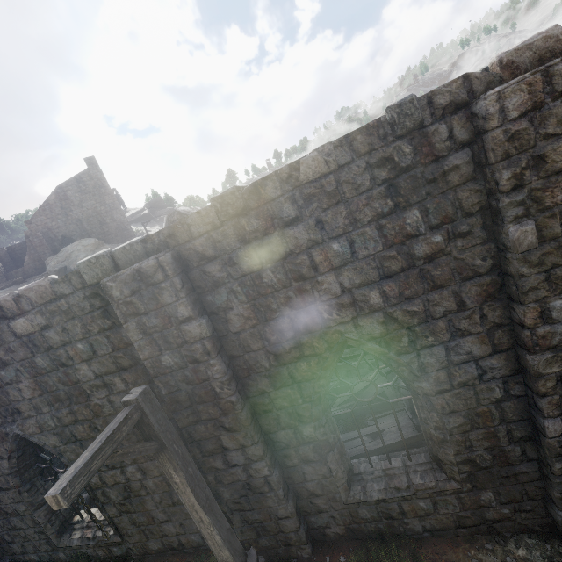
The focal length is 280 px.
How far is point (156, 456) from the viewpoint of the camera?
4082 millimetres

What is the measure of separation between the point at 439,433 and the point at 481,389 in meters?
1.04

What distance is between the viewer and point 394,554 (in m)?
4.70

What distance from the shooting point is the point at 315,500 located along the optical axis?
5512 mm

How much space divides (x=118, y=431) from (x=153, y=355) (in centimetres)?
133

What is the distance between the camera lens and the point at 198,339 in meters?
4.43

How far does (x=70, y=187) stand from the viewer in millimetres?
35500

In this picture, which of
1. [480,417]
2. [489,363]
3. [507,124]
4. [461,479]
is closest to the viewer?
[507,124]

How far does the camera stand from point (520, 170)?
3148mm

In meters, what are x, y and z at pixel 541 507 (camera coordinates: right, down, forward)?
(4.38, 3.81, 4.73)

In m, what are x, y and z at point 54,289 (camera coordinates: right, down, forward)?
(-3.98, 0.15, 4.93)

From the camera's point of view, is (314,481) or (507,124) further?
(314,481)

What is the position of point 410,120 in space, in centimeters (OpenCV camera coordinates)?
(155, -192, 336)

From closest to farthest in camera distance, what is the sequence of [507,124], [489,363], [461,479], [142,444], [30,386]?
[507,124], [142,444], [489,363], [461,479], [30,386]

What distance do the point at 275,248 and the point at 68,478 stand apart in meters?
3.46

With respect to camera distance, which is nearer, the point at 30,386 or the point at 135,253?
the point at 135,253

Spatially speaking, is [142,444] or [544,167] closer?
[544,167]

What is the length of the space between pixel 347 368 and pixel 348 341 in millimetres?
6375

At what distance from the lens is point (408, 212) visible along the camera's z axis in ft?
12.2

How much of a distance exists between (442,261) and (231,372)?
12.1 feet

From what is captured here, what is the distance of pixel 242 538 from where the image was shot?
5.67 m

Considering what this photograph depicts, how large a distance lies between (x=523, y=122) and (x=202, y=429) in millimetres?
6219

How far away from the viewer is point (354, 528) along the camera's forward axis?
556 cm
